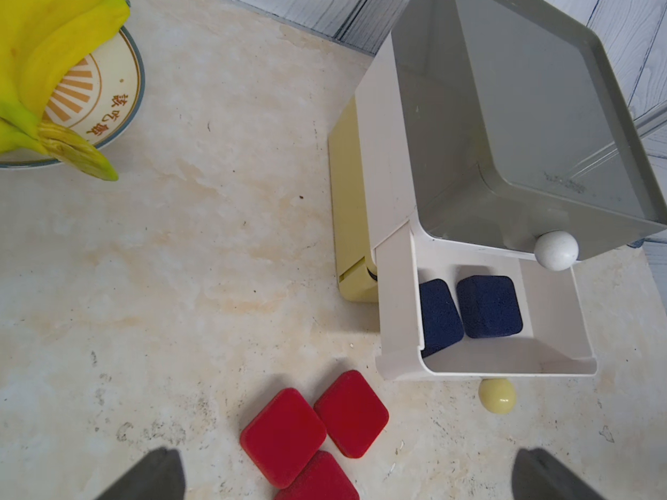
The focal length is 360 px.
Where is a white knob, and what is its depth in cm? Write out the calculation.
Location: (554, 246)
Edges: (556, 231), (556, 270)
Size in the image = 270 - 231 = 39 px
Actual size ≈ 2.7 cm
Distance from the camera = focal length * actual size / size in the image = 360 * 2.7 / 39 = 24.9 cm
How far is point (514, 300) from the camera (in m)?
0.34
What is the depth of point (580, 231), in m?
0.27
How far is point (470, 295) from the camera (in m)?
0.33
